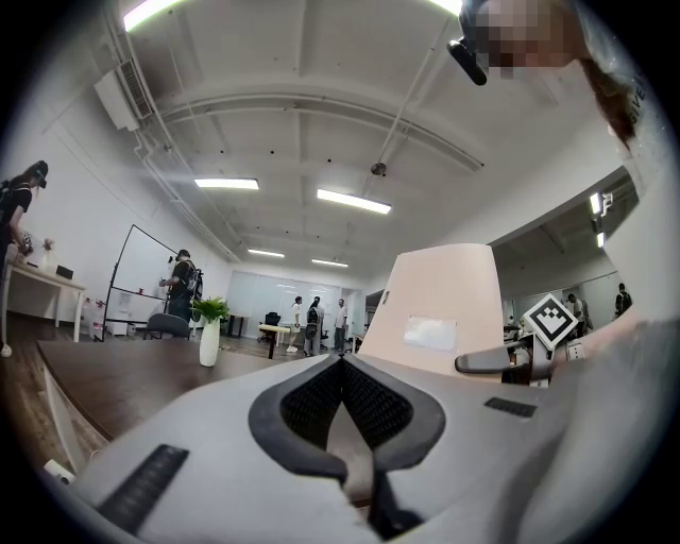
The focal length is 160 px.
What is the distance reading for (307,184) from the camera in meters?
3.205

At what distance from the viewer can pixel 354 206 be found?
3.763 m

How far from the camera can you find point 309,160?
262.2 centimetres

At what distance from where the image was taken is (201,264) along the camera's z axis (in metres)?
3.840

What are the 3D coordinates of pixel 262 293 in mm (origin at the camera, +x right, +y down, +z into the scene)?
(-2730, 777, 5315)

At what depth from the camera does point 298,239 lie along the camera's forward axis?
5510 mm

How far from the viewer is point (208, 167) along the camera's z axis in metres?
2.577

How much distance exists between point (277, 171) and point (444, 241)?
364.5 cm

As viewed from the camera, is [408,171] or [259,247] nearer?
[408,171]

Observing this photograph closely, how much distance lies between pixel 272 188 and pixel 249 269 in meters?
3.282

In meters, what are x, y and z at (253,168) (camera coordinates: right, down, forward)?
(-1.810, -2.154, 2.764)

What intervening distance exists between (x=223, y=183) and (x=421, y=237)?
413.7 cm

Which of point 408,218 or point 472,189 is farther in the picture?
point 408,218

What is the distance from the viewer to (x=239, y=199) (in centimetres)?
370.0

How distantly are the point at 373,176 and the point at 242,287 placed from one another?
5.307m

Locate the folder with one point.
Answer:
(440, 308)

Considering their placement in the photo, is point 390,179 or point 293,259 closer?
point 390,179

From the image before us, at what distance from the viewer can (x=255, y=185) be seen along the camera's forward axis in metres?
2.210
